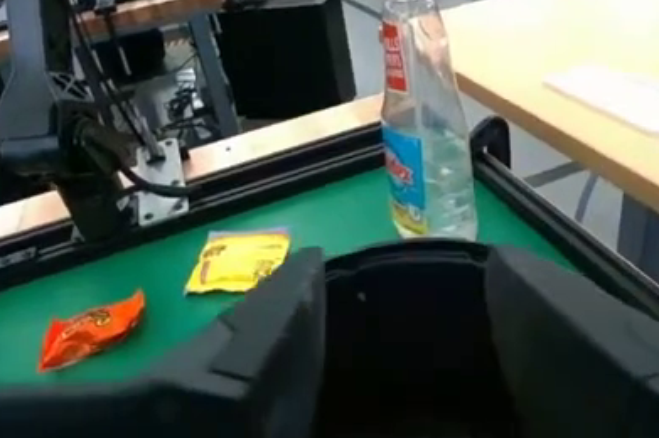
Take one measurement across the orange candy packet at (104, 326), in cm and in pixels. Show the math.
Real span ≈ 7.9 cm
Edge pixels: (42, 349), (141, 314)
Apparent span = √((141 − 42)² + (349 − 314)²) = 105 px
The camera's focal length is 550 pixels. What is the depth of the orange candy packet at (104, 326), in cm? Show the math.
Distance from the camera = focal length × real span / apparent span = 550 × 7.9 / 105 = 41.4 cm
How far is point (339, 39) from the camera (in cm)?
265.6
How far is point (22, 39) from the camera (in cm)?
46.5
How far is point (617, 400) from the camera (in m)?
0.064
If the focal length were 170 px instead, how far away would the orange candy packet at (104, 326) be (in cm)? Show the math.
Distance from the camera = focal length × real span / apparent span = 170 × 7.9 / 105 = 12.8 cm
